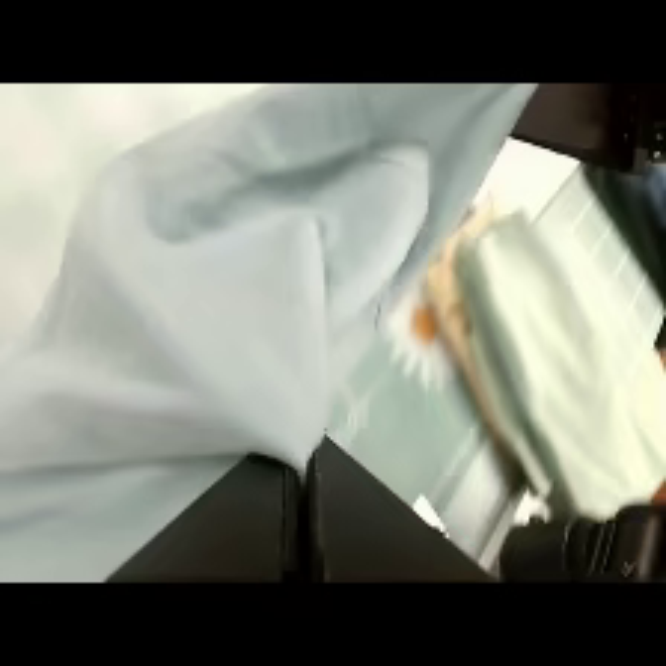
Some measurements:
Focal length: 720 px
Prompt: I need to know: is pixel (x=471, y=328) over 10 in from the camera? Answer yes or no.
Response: yes

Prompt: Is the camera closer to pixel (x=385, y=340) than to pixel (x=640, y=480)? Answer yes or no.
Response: yes

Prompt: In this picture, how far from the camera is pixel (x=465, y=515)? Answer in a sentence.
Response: The estimated depth of pixel (x=465, y=515) from the camera is 26.1 in.

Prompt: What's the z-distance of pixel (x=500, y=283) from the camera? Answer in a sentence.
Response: Measured from the camera, pixel (x=500, y=283) is 28.9 in away.

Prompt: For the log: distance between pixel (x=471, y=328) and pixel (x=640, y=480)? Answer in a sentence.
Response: As the crow flies, pixel (x=471, y=328) to pixel (x=640, y=480) is 10.9 in.

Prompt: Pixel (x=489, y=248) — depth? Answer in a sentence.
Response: Pixel (x=489, y=248) is at a depth of 29.2 in.

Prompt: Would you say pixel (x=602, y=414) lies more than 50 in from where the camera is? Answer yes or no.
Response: no

